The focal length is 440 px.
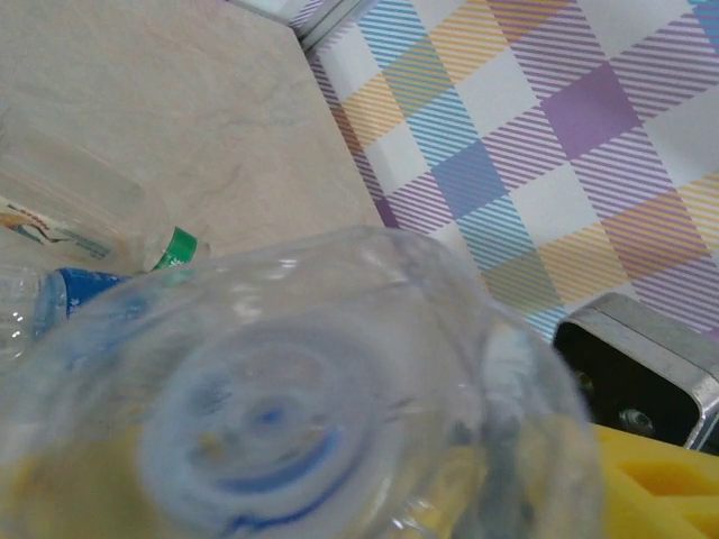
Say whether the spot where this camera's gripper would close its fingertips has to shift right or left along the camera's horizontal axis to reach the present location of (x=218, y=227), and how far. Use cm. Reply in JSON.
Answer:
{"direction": "left", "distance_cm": 12.6}

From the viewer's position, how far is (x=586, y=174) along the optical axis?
1.875 feet

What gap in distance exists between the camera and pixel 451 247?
685 millimetres

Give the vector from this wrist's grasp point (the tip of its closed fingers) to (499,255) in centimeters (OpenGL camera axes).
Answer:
(21.5, 5.8, -55.7)

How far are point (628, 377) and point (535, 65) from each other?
569 mm

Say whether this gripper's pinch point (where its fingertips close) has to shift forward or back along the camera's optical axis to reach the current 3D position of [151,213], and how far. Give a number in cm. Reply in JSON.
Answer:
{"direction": "forward", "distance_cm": 26.7}

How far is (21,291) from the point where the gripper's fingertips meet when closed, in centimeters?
27.2

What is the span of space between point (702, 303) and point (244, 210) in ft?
1.814

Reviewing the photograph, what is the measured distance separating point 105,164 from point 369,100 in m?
0.468

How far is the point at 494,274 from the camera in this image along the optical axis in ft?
2.156

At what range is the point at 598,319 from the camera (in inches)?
5.37

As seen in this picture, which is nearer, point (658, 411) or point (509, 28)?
point (658, 411)

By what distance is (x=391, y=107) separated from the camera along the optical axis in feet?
2.276

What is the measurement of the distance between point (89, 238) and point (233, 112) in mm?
273

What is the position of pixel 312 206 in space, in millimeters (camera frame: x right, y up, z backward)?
(-49, 79, -538)

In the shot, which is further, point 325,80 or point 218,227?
point 325,80

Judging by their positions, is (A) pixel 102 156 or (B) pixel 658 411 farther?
(A) pixel 102 156

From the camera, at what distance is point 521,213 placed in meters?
0.622

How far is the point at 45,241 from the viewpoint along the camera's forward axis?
0.271 metres

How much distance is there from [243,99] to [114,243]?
30.2 cm

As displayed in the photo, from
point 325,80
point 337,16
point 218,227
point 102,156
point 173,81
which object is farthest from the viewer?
point 325,80

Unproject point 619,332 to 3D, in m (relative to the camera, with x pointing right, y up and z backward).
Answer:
(0.079, -0.018, -0.130)

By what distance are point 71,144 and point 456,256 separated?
51.9 centimetres

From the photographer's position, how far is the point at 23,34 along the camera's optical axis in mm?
337

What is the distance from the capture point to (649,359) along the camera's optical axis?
0.395 ft

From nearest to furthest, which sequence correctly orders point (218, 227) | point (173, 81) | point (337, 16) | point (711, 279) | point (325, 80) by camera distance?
1. point (218, 227)
2. point (173, 81)
3. point (711, 279)
4. point (337, 16)
5. point (325, 80)

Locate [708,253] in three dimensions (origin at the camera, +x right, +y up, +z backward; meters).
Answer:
(0.423, 0.021, -0.520)
